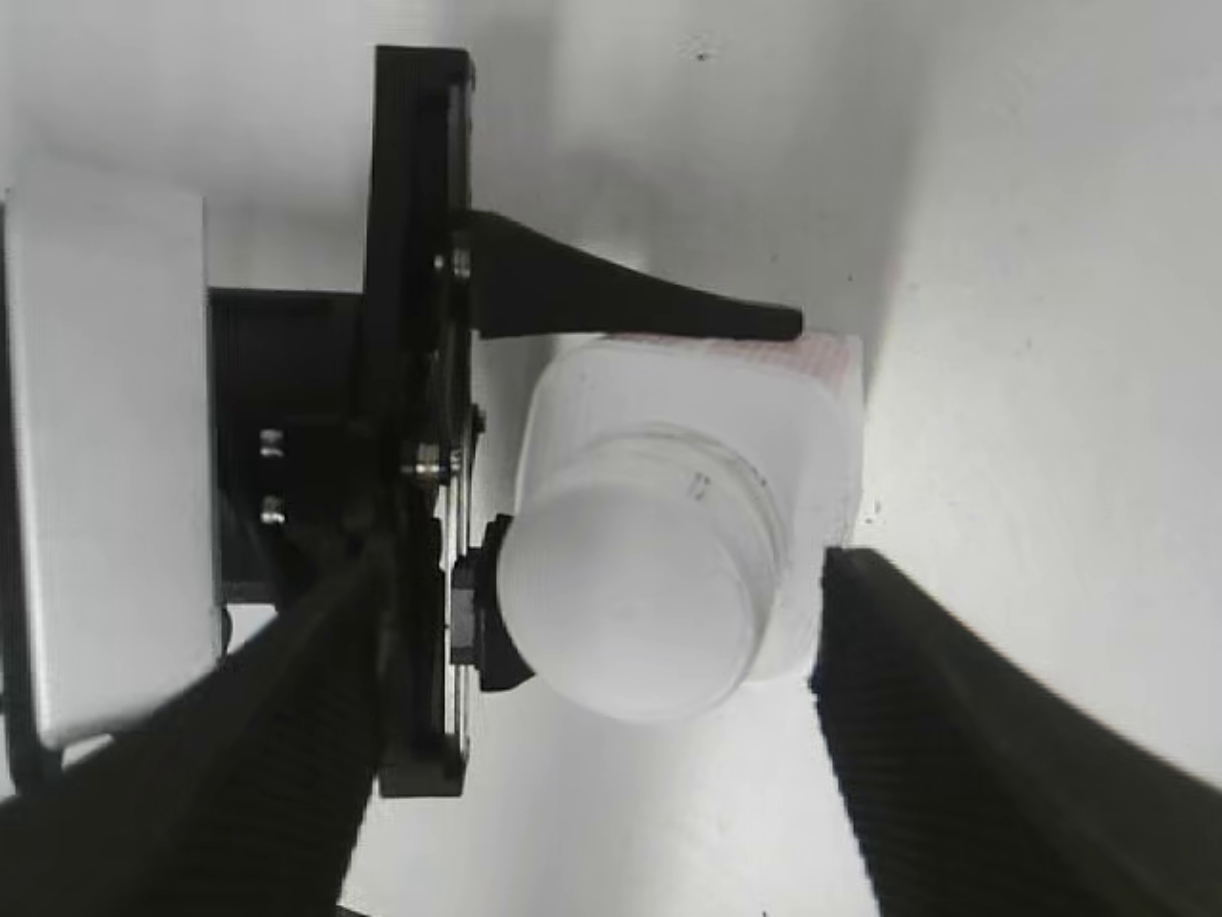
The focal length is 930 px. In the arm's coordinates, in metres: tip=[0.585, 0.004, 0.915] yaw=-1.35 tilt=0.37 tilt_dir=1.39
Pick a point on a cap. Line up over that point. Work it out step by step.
Cap: pixel (631, 602)
Going straight down, the gripper lands at: (633, 581)
Offset right in the image ≈ -0.001 m
Offset up in the image ≈ -0.004 m
Image right, in the arm's axes = (cos(yaw), sin(yaw)) = (cos(-1.35), sin(-1.35)) = (0.219, -0.976)
Image up, in the arm's axes = (-sin(yaw), cos(yaw)) = (0.976, 0.219)
Move = offset right × image right + offset up × image up = -0.001 × (0.219, -0.976) + (-0.004) × (0.976, 0.219) = (-0.004, 0.000) m
New position = tip + move = (0.585, 0.004) + (-0.004, 0.000) = (0.581, 0.004) m
Length of the move = √((-0.004)² + 0.000²) = 0.004 m
Lined up before moving (within 0.02 m)? 0.004 < 0.02, so yes
